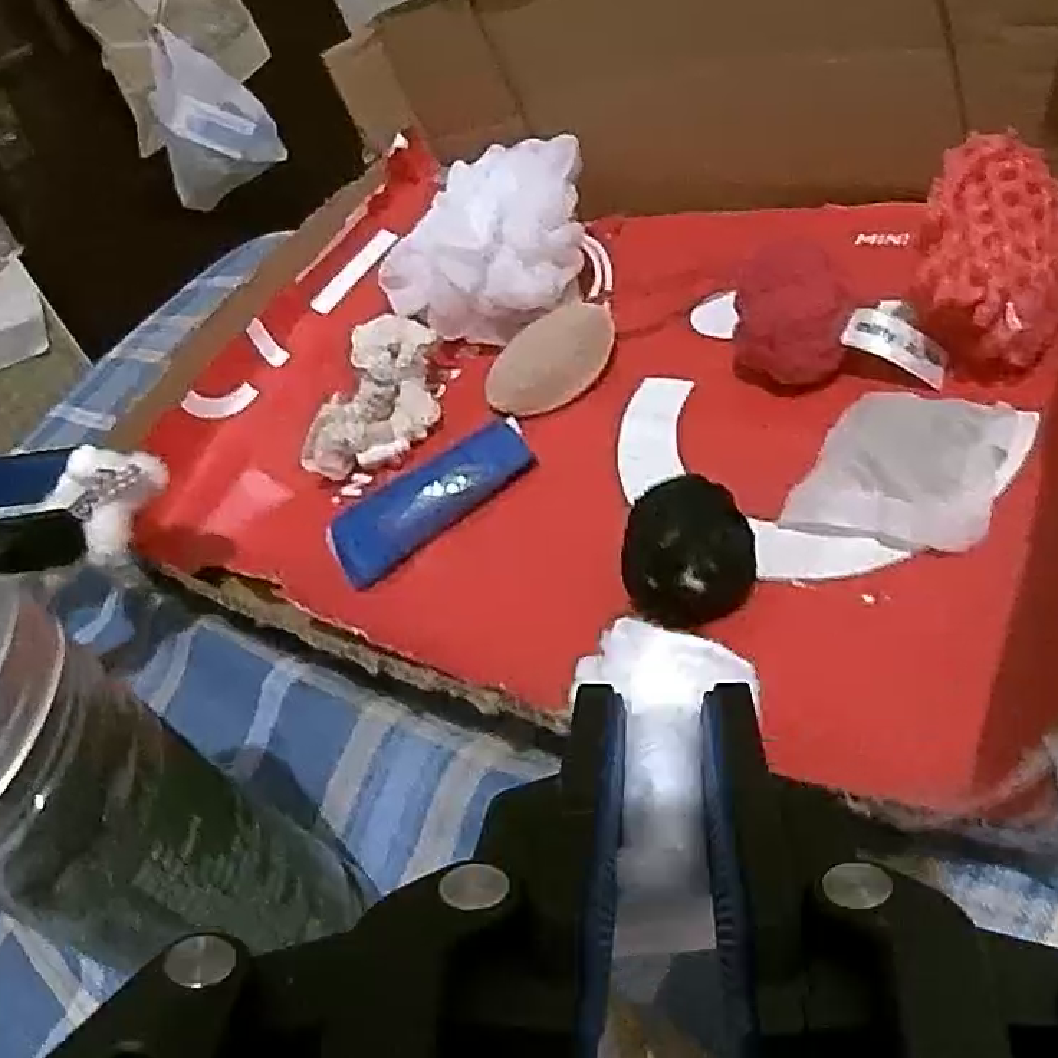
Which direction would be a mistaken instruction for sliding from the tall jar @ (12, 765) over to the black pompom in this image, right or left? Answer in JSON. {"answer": "left"}
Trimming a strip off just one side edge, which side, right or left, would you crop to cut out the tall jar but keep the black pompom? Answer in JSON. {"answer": "left"}
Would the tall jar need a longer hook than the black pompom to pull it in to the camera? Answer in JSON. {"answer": "no"}
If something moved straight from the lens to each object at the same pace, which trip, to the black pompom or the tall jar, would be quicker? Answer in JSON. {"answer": "the tall jar"}
